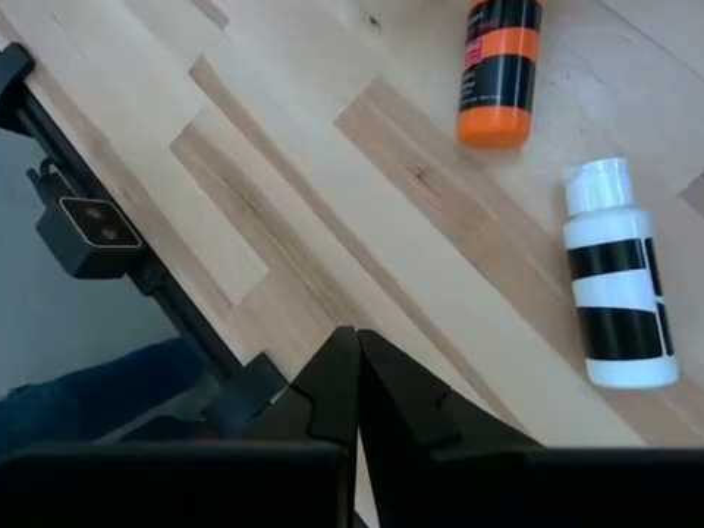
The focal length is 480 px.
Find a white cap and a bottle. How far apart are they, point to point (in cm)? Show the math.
White cap: at (597, 184), depth: about 20.5 cm
Bottle: at (607, 229), depth: about 20.1 cm
Difference in the image plane: about 2.0 cm
Depth difference = 20.5 - 20.1 = 0.4 cm
Distance = sqrt(difference in the image plane^2 + depth difference^2) = sqrt(2.0^2 + 0.4^2) = 2.0 cm
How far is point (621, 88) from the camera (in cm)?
22.8
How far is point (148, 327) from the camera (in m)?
1.322
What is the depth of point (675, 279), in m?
0.220
